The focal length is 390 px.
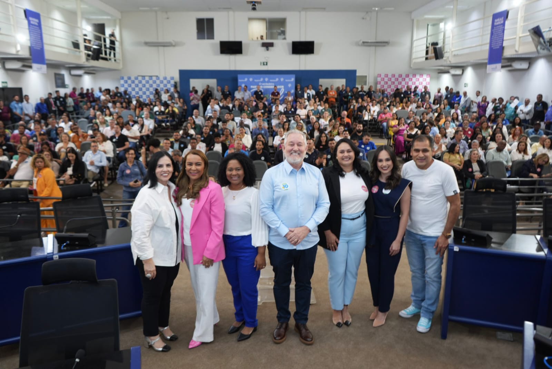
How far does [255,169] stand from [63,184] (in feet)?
17.7

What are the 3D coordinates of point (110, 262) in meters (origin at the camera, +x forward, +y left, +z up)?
(3.16, 1.35, -0.63)

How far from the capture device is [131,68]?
17.9 metres

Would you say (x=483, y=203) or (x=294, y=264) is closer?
(x=294, y=264)

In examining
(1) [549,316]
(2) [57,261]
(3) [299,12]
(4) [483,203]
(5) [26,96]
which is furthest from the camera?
(3) [299,12]

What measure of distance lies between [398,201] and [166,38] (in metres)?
17.1

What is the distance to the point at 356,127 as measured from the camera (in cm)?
869

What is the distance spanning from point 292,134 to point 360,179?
2.24 ft

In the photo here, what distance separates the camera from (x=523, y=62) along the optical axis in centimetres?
1195

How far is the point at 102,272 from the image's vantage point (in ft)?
10.3

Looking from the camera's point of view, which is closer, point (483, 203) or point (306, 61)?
point (483, 203)

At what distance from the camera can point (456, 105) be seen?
13.1 metres

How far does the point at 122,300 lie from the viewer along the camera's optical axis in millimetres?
3230

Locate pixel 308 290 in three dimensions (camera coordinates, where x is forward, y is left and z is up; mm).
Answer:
(3084, -257, -844)

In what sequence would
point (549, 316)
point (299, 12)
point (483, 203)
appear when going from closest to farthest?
point (549, 316) < point (483, 203) < point (299, 12)

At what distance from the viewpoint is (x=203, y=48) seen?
17703 mm

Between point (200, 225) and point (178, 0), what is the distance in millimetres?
14877

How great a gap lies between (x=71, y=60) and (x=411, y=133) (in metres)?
11.6

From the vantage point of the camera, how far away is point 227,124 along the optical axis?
1076 cm

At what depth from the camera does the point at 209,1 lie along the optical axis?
15.6 metres

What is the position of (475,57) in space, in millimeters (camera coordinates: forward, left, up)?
(12750, -6561, 4170)

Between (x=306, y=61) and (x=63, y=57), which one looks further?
(x=306, y=61)

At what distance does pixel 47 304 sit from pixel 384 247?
7.77 ft
